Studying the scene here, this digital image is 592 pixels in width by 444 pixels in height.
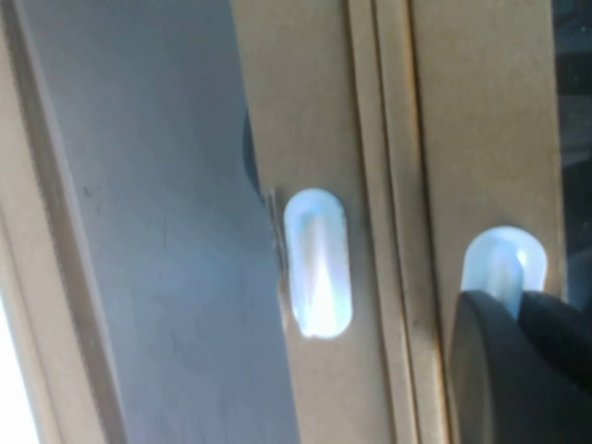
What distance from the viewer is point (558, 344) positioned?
0.079 m

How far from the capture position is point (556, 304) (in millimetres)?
104

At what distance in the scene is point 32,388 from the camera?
0.683 feet

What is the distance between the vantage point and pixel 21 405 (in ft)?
0.671

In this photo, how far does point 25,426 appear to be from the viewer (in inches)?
8.07
